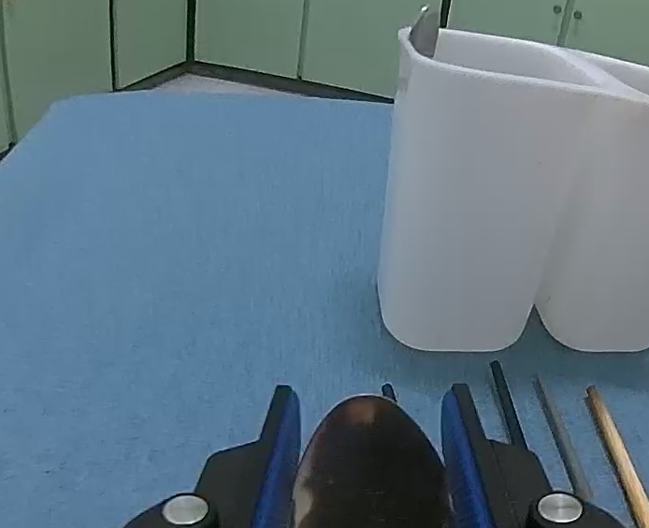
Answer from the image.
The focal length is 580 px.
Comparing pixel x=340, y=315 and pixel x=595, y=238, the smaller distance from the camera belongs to pixel x=595, y=238.
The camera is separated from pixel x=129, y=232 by 29.1 centimetres.
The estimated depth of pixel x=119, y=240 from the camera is 28.5 centimetres.
